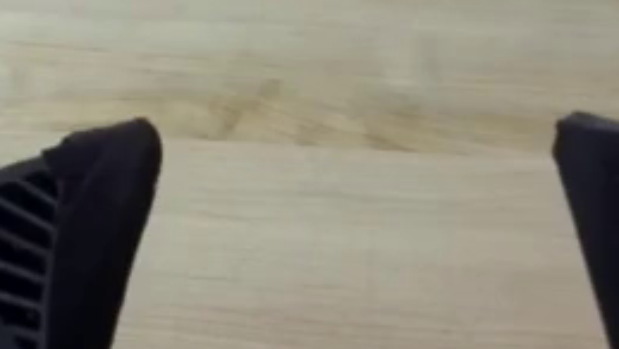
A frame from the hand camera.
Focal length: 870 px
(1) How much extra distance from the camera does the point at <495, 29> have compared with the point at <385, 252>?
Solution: 9.7cm
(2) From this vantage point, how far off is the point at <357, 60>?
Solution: 44.2cm
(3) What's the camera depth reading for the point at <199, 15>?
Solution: 47.5cm
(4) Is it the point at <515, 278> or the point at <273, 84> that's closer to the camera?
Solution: the point at <515, 278>
